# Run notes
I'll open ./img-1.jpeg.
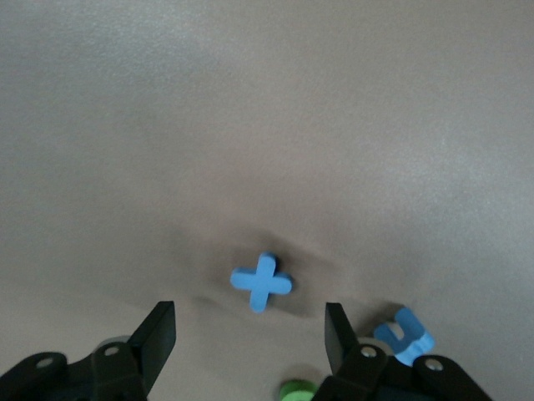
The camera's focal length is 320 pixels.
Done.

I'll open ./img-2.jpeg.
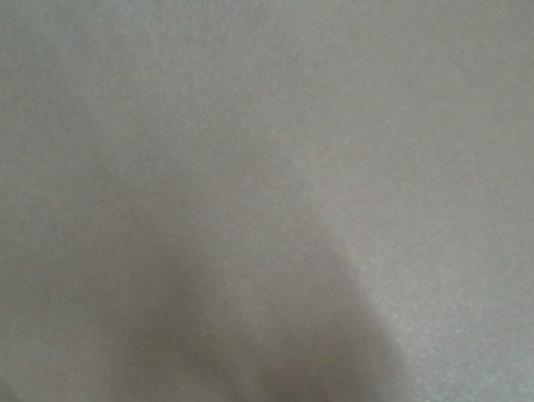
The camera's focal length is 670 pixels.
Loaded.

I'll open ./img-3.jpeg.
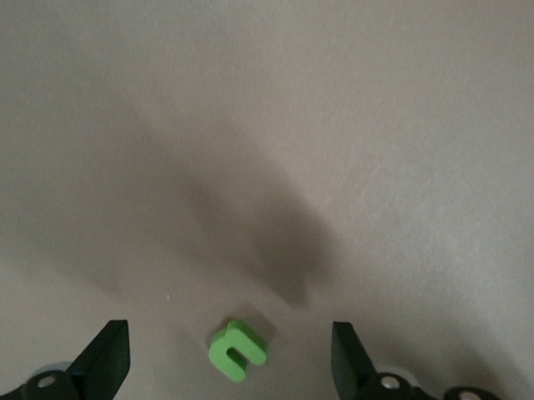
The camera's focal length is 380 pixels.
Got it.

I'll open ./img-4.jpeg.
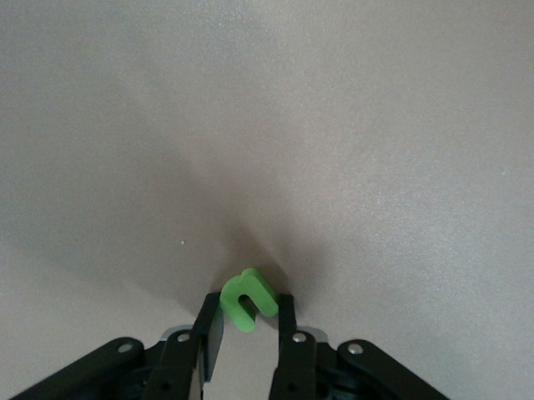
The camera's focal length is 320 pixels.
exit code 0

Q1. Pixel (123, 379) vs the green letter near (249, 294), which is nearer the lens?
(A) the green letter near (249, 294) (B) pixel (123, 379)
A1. (B)

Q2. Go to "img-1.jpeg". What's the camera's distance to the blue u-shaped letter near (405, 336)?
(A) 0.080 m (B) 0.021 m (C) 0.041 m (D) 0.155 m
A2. (D)

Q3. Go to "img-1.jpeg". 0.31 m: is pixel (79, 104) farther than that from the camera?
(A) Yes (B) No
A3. (B)

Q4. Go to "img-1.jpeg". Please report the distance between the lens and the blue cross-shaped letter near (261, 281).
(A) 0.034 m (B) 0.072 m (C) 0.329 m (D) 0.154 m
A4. (D)

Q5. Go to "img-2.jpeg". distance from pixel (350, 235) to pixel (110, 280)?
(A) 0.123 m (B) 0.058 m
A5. (B)

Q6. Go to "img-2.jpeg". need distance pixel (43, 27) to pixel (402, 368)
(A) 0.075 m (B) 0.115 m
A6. (B)

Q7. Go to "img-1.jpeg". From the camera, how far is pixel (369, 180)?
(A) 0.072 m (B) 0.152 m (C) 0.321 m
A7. (B)

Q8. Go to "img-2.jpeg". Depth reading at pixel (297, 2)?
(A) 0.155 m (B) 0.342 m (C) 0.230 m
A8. (A)

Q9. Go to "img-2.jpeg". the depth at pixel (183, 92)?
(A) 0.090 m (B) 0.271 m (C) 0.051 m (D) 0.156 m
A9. (D)

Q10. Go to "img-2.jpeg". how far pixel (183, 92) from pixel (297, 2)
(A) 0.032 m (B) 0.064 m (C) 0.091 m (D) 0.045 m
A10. (A)

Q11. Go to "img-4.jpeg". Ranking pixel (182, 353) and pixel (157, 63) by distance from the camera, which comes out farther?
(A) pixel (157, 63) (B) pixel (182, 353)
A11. (A)

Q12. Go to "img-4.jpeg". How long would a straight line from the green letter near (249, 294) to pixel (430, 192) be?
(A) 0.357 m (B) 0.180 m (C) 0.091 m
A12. (C)

